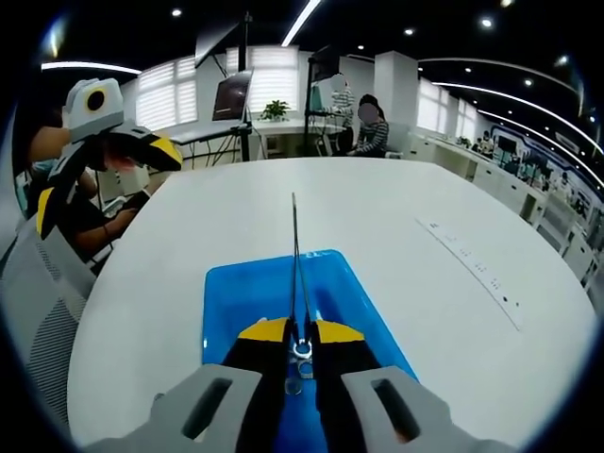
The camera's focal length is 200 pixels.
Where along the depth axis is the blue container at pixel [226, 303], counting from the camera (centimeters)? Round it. 16 cm, roughly.
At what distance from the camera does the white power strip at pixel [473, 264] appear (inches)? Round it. Roughly 9 in from the viewpoint.
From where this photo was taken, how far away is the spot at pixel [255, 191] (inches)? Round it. Somewhere near 17 in.
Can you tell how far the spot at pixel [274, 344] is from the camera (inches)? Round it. The camera is 3 in from the spot at pixel [274, 344].
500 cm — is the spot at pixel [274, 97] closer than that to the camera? Yes
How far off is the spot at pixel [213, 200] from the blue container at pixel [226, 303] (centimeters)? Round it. Best guess: 28 cm.
